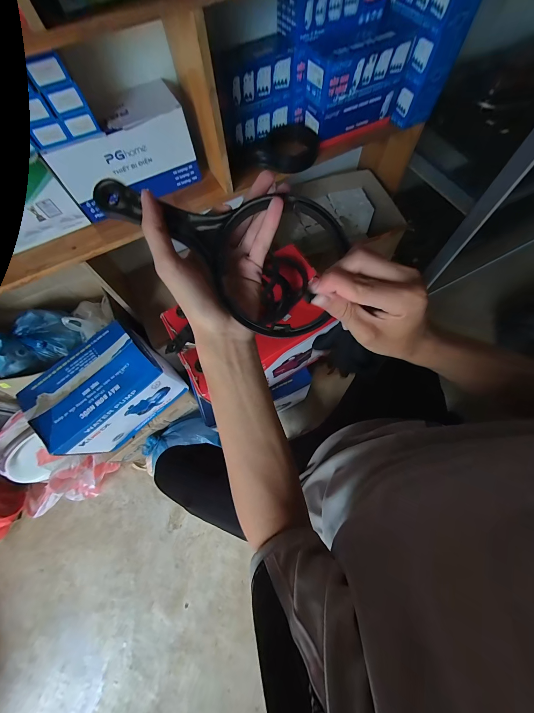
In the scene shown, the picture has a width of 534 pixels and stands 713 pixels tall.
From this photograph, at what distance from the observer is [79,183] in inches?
21.83

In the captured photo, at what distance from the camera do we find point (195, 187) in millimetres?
669

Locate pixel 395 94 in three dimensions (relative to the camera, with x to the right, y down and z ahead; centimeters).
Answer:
(31.8, -64.7, 65.0)

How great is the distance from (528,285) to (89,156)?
174.5cm

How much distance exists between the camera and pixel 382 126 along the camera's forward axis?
70.1 centimetres

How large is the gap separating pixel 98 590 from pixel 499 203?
1.723 meters

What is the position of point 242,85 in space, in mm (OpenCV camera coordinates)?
(-54, -591, 573)

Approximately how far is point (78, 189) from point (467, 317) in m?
1.504

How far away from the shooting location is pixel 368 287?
210 mm

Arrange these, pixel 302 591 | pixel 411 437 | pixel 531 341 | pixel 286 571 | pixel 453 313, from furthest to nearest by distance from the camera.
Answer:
pixel 453 313, pixel 531 341, pixel 411 437, pixel 286 571, pixel 302 591

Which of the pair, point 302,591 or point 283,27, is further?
point 283,27

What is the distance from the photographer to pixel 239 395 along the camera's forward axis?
26.1cm

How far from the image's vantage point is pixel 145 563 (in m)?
0.931

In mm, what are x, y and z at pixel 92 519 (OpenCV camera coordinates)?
(-652, 609, 979)

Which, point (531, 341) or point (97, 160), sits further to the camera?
point (531, 341)

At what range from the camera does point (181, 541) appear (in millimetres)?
958

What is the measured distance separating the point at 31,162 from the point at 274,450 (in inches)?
27.09

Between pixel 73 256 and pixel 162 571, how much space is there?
103.5 cm

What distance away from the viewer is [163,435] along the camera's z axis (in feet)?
3.111

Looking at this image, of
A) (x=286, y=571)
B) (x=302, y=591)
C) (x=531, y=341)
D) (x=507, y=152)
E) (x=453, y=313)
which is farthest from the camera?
(x=453, y=313)

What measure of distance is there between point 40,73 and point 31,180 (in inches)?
6.87

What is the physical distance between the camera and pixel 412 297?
208 mm

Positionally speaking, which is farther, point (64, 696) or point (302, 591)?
point (64, 696)
